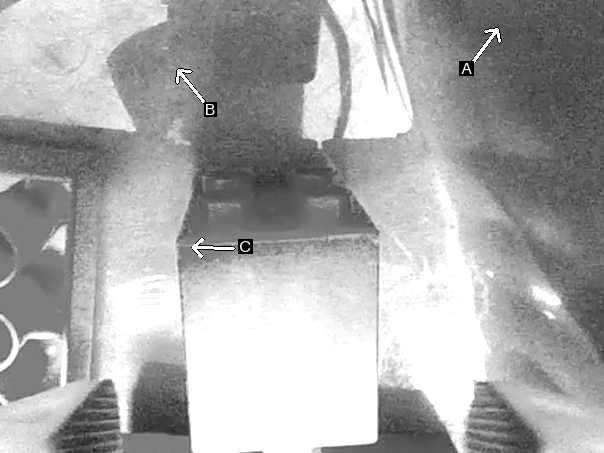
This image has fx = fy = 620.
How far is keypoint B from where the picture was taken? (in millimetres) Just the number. 113
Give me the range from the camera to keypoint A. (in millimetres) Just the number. 96
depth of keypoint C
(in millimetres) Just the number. 95
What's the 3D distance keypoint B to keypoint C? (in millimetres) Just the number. 37
